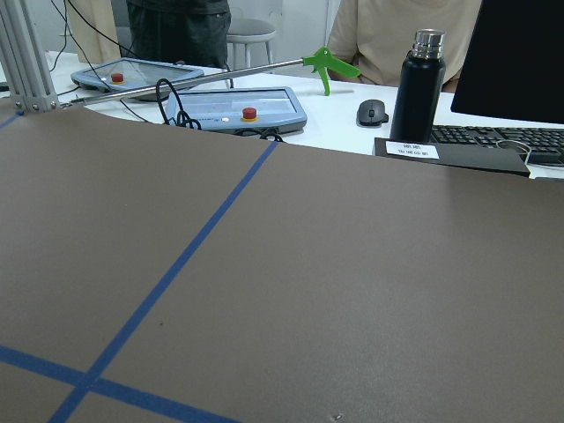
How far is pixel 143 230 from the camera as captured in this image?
0.41 meters

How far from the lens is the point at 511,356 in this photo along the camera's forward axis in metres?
0.29

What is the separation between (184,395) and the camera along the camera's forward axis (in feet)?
0.86

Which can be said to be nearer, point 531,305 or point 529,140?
point 531,305

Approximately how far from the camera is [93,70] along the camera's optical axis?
1.09 meters

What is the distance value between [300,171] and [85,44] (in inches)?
40.95

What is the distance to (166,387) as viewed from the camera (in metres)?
0.27

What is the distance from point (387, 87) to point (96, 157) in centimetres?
86.8

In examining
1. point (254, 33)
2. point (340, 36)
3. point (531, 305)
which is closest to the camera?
point (531, 305)

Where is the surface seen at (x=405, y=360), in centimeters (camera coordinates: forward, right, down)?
(28.7, 8.7, 10.7)

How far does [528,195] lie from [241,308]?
14.94 inches

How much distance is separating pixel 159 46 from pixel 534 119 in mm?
1249

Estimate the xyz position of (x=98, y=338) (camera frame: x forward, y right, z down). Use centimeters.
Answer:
(29.6, -13.4, 9.4)

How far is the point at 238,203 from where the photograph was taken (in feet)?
1.49

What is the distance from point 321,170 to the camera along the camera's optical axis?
1.729 ft

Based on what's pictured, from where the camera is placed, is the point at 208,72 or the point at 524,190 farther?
the point at 208,72

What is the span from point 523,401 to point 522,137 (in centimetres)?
71.7

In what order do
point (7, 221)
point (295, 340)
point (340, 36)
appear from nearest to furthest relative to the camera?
point (295, 340) → point (7, 221) → point (340, 36)

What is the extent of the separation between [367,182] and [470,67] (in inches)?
9.37

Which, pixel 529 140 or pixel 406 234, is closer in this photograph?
pixel 406 234

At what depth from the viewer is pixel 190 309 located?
0.32 metres

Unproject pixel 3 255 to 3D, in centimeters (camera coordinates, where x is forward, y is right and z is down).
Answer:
(37.0, -25.5, 4.1)

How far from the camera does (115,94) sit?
934 mm
